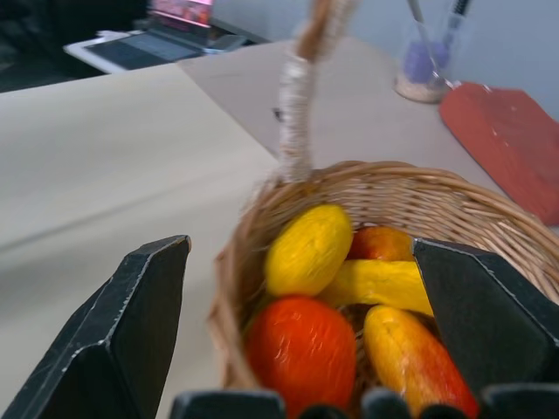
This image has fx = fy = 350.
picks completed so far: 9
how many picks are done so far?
9 picks

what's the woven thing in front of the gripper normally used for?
It's a basket, normally used for holding and carrying things like fruit.

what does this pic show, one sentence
A gripper's view of a wicker basket of red and yellow fruit-like items on a pale tabletop, with a laptop blurred in the background.

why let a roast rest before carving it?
Resting lets the juices settle back into the meat, so less runs out when you cut it.

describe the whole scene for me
A wicker basket with a wrapped handle holds several red, orange and yellow fruit-like items, with dark gripper fingers in the foreground. It sits on a pale surface. Behind it are a laptop, a cup with thin tools standing in it and a flat reddish object, all blurry.

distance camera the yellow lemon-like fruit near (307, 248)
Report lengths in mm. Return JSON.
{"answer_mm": 208}

